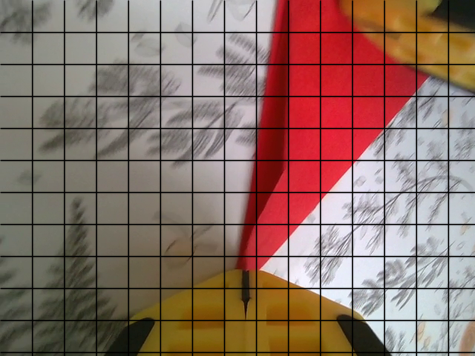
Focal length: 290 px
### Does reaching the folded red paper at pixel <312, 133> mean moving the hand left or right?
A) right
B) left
A) right

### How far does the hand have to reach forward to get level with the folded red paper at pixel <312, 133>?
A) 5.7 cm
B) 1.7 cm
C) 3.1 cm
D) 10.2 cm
C) 3.1 cm

